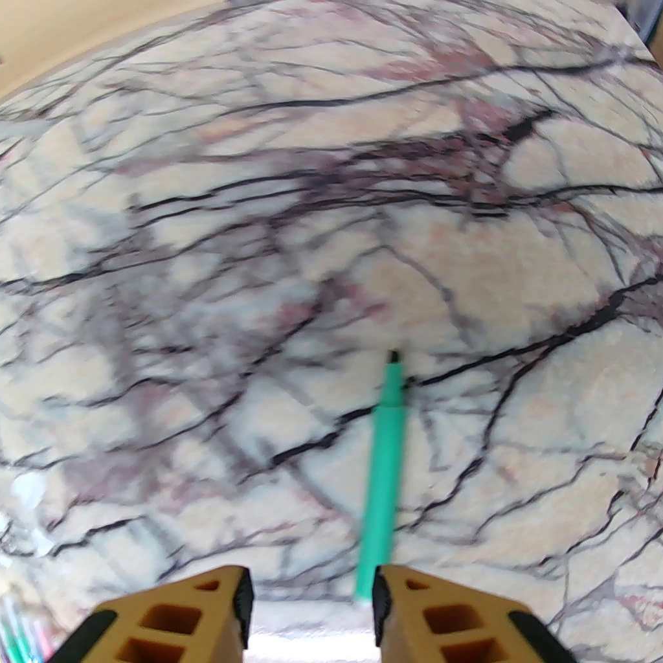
what's the side-to-side gap from the fingers to the teal-green pen seen at x=389, y=415
A. right 3.1cm B. left 3.1cm
A
Find the depth of the teal-green pen seen at x=389, y=415.
A. 35.4cm B. 66.0cm C. 19.0cm
C
